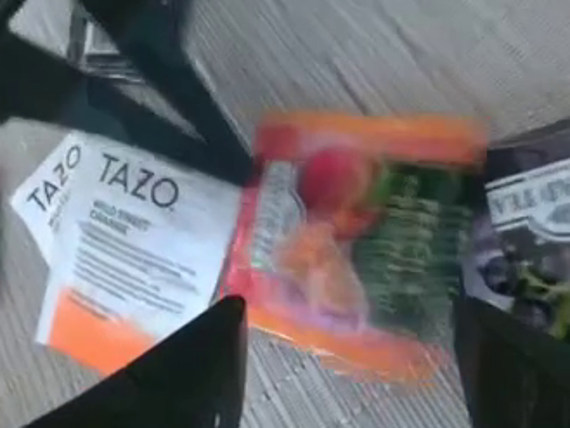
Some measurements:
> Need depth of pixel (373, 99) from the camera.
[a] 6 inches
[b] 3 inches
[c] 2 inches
a
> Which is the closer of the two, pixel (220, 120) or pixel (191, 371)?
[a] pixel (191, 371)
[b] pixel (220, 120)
a
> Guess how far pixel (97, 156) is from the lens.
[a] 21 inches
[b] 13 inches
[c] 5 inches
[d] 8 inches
d
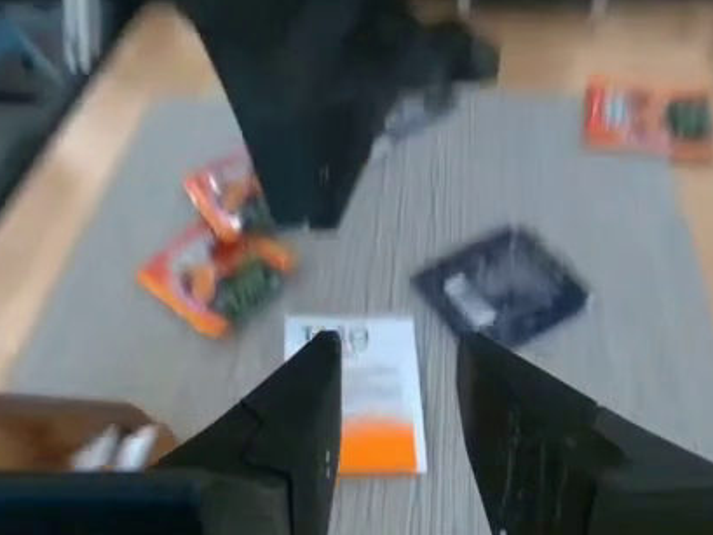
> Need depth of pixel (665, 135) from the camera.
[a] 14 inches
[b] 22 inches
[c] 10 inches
a
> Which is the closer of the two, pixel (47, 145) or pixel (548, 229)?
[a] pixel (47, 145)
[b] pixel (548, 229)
b
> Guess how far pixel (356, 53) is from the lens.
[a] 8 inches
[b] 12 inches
a
